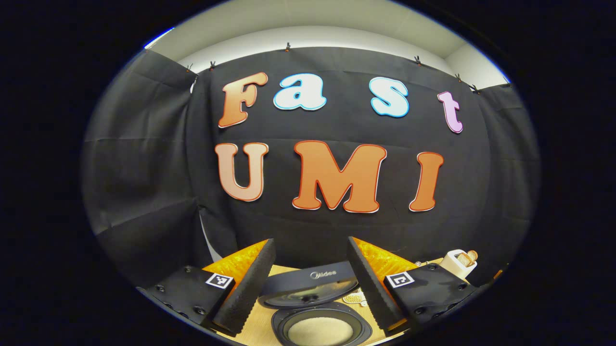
> please estimate depth for the spot at (395, 261)
0.086 metres
> Tell me how far into the scene the spot at (285, 102) sits, measured from the camera.
0.599 metres
> Quick one: the spot at (204, 256) nearer the lens than the spot at (186, 236)?
no
